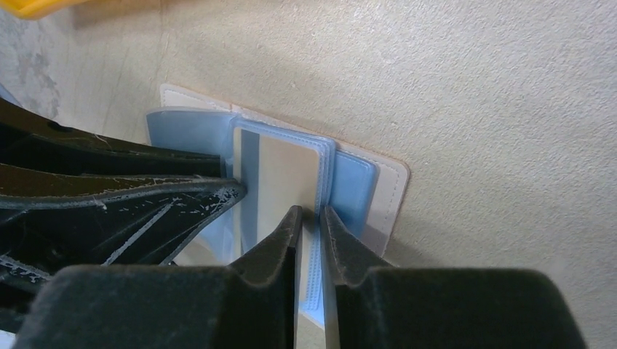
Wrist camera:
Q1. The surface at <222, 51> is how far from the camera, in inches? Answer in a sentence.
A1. From the viewpoint of this photo, the surface at <222, 51> is 6.5 inches away.

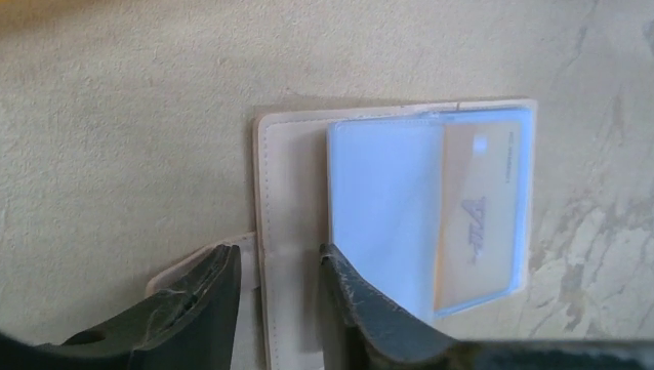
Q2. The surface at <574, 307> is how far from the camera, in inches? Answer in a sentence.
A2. From the viewpoint of this photo, the surface at <574, 307> is 11.7 inches away.

